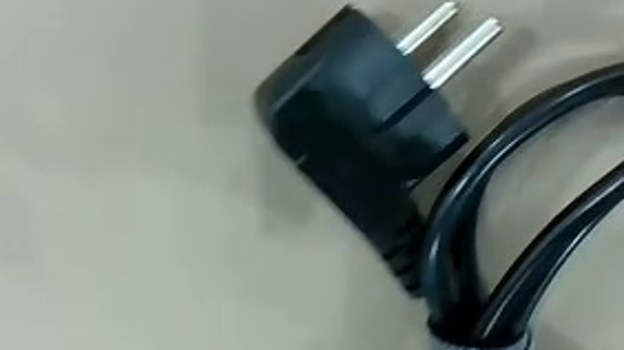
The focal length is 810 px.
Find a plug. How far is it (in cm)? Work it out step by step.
Position in the image: (361, 120)
Endpoints: (256, 90), (452, 154)
Apparent span = √((452 - 256)² + (154 - 90)²) = 206 px
True span ≈ 3.9 cm
Depth = focal length × true span / apparent span = 810 × 3.9 / 206 = 15.3 cm
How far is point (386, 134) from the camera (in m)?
0.150
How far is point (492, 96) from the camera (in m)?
0.177
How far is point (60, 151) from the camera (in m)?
0.176
